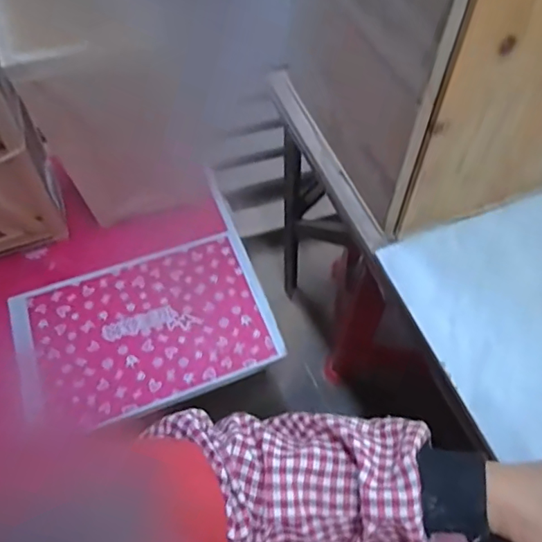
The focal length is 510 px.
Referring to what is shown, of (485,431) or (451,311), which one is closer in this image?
(485,431)

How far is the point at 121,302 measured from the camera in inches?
36.93

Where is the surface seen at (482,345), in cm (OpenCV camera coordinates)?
(24.9, 8.8, 57.7)

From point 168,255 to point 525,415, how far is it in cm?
67.9

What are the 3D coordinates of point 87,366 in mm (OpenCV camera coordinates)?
(-298, 160, 877)

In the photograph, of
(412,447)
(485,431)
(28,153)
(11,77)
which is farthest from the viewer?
(28,153)

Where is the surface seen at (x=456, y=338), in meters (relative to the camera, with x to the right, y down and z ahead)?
(0.219, 0.080, 0.581)

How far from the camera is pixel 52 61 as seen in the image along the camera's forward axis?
2.524 ft

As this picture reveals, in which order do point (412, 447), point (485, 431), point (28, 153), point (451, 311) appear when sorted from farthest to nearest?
point (28, 153)
point (451, 311)
point (485, 431)
point (412, 447)

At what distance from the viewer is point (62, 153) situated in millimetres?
885

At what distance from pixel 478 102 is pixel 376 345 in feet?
2.30

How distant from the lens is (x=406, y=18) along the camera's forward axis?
0.48 m

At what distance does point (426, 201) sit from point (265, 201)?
0.89 meters

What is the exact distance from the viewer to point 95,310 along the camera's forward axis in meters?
0.94

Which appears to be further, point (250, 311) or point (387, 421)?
point (250, 311)

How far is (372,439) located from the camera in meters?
0.35

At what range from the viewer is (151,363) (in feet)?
2.88

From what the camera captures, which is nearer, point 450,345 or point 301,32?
point 450,345

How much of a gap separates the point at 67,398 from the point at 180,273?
279mm

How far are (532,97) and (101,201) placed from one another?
2.458 feet

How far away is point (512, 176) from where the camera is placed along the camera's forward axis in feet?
2.16

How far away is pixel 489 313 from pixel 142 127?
2.295ft

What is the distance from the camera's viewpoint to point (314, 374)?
1288mm
